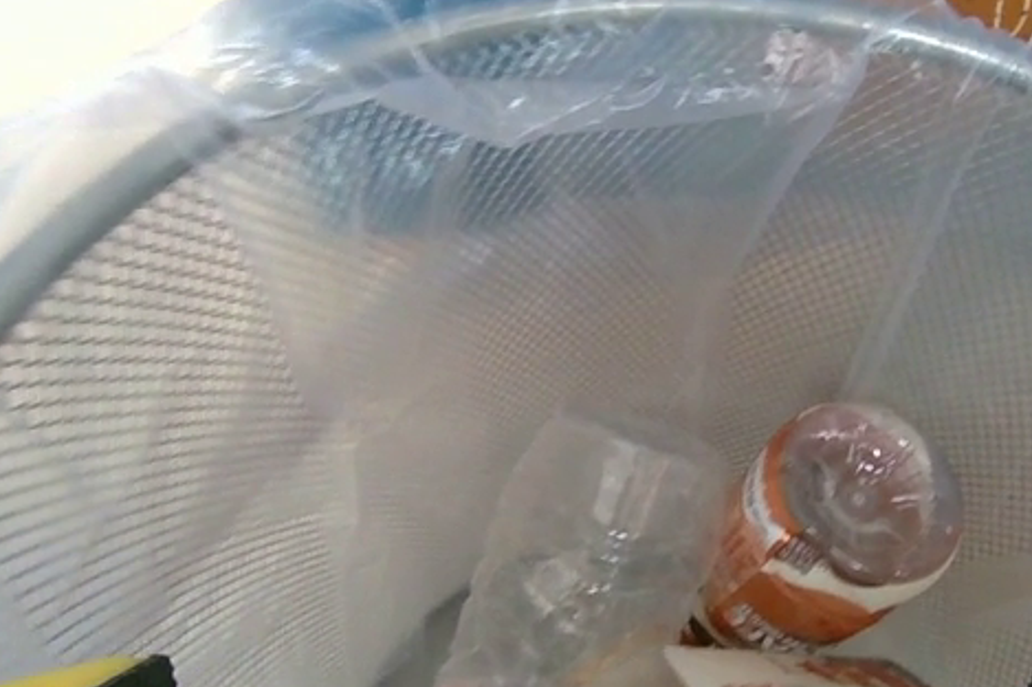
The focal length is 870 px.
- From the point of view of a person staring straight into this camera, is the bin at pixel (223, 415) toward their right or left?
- Right.
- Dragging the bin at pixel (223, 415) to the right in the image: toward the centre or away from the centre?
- Toward the centre.
